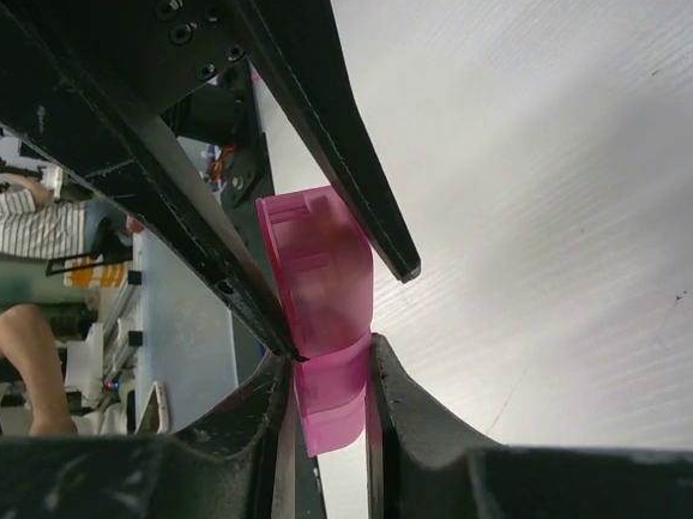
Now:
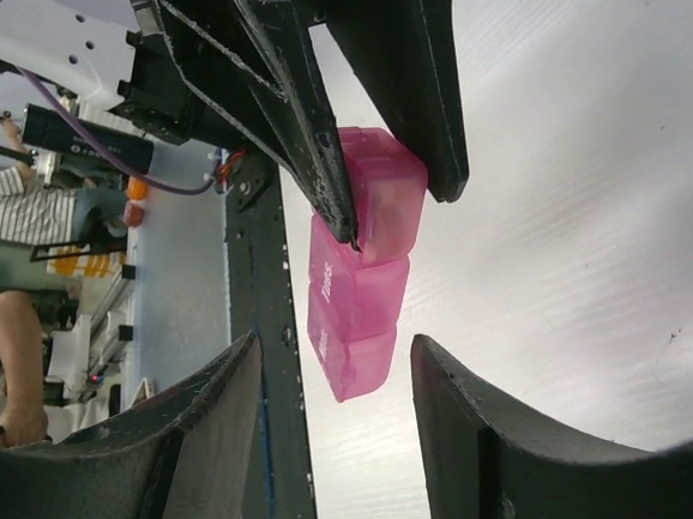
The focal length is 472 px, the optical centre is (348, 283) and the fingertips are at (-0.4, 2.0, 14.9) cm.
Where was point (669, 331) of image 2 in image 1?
[674, 293]
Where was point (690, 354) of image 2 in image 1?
out of view
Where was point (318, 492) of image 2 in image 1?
[325, 486]
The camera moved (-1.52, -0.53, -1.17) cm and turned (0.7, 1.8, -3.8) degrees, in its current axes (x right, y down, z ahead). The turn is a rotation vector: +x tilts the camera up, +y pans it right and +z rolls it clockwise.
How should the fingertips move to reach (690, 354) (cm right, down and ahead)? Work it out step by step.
Match in image 1: out of view, so can't triangulate
Depth ≈ 17.9 cm
Right of the camera ≈ 13.2 cm
Down from the camera ≈ 2.7 cm
From the fingertips = (right, down, depth) - fingertips = (13.2, 2.7, 17.9) - (-0.4, 2.0, 14.9) = (13.6, 0.7, 3.0) cm
Between the fingers? no
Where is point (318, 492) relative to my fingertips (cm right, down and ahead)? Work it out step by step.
Match in image 1: (325, 486)
Lens distortion: small
Corrected for the turn = (325, 486) rotated by (-0.7, -1.8, 3.8) degrees = (296, 491)
Shift in x = 296 - 318 = -22 px
Pixels from centre = 296 - 348 = -52 px
Depth = (focal length × move right - pixels from centre × move ahead) / shift = (472 × (-1.52) - (-52) × (-1.17)) / (-22) = (-717.44 - 60.84) / (-22) = -778.28 / (-22) = 35.4 cm
Right of the camera = (x - centre x) × depth / focal length = (318 - 348) × 35.4 / 472 = -2.2 cm
Down from the camera = (y - centre y) × depth / focal length = (492 - 283) × 35.4 / 472 = 15.7 cm
From the fingertips = (right, down, depth) - fingertips = (-2.2, 15.7, 35.4) - (-0.4, 2.0, 14.9) = (-1.8, 13.7, 20.5) cm
Between the fingers? no
